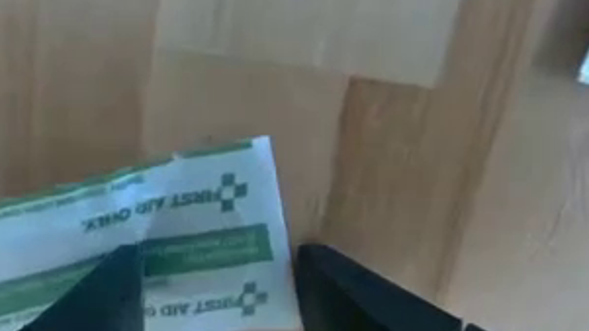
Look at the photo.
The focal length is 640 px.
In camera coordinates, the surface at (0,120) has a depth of 9.0 cm.
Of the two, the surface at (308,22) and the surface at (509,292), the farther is the surface at (509,292).
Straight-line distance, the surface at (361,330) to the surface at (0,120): 6.0 cm.
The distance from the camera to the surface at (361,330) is 8.5 cm.
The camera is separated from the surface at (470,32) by 9.4 cm.
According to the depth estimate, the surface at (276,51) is 9.2 cm from the camera.
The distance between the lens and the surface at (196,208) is 9.9 cm.
